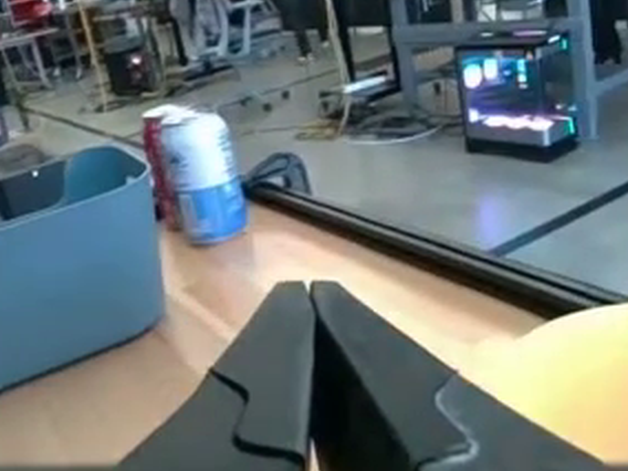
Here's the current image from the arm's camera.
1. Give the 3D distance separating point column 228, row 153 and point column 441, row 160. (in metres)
Roughly 3.237 m in a straight line.
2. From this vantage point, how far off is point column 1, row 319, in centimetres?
47.4 cm from the camera.
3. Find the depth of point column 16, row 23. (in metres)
Approximately 5.443 m.
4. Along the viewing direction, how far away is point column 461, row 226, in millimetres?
Somewhere near 3020 mm.
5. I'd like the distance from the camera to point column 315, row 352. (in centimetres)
8.4 cm from the camera.
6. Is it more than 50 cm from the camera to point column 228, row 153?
yep
